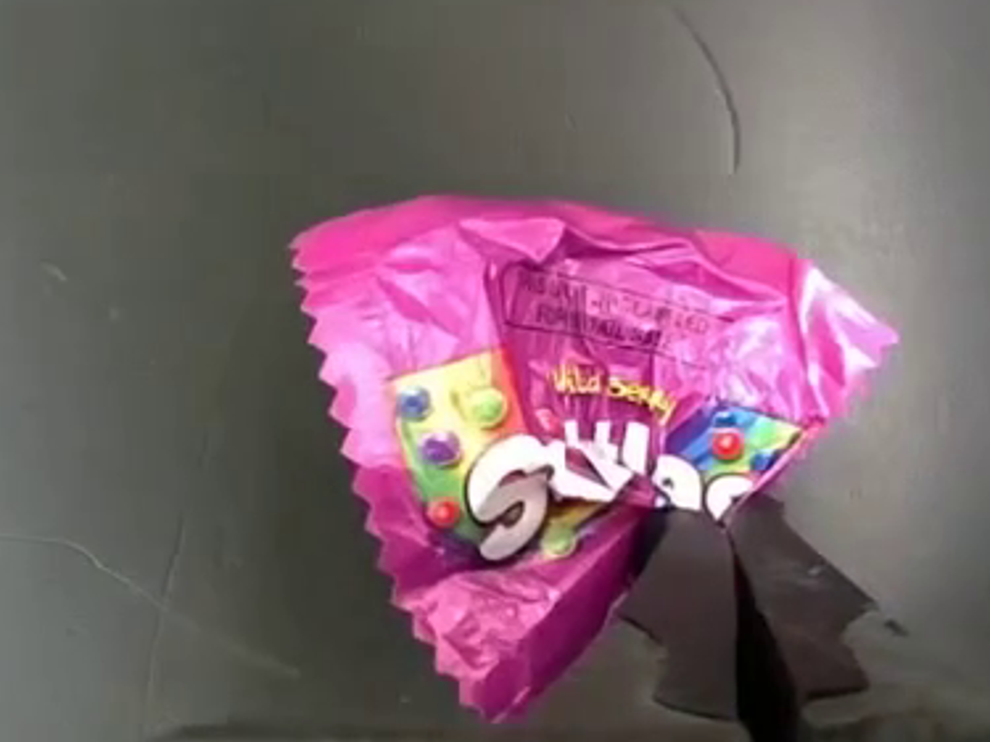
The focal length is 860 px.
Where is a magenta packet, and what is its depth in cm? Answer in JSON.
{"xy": [592, 360], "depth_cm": 10.1}
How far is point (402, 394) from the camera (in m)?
0.097
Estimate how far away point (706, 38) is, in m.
0.114
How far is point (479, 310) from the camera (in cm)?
9.9
